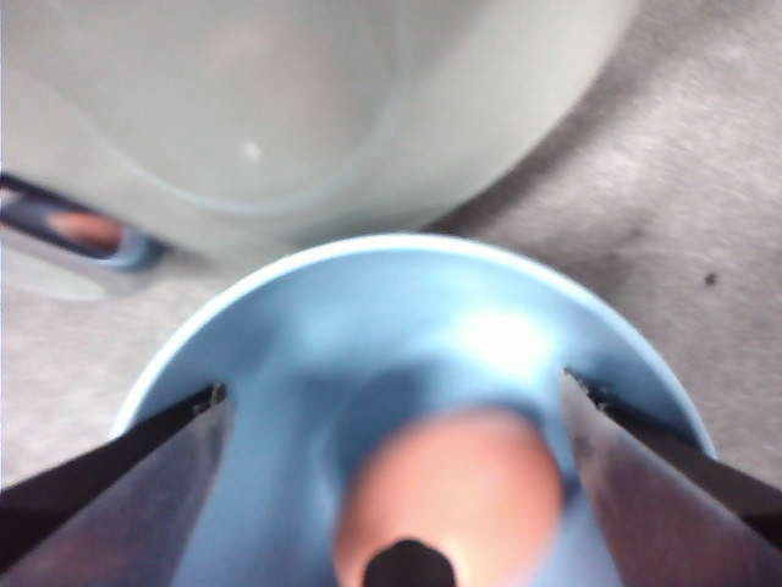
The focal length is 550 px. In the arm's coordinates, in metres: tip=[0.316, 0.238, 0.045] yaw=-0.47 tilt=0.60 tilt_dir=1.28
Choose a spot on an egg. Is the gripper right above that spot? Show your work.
Egg: pixel (452, 489)
Where the gripper would land: (406, 399)
Offset right in the picture: about 0.013 m
Offset up in the picture: about -0.019 m
Picture right, in the arm's axes = (cos(yaw), sin(yaw)) = (cos(-0.47), sin(-0.47)) = (0.892, -0.453)
Picture up, in the arm's axes = (-sin(yaw), cos(yaw)) = (0.453, 0.892)
Move = offset right * picture right + offset up * picture up = 0.013 * (0.892, -0.453) + (-0.019) * (0.453, 0.892) = (0.003, -0.023) m
Goal = tip + move = (0.316, 0.238) + (0.003, -0.023) = (0.319, 0.215) m
Length of the move = sqrt(0.003^2 + (-0.023)^2) = 0.023 m
Lined up (within 0.02 m)? 0.023 >= 0.02, so no
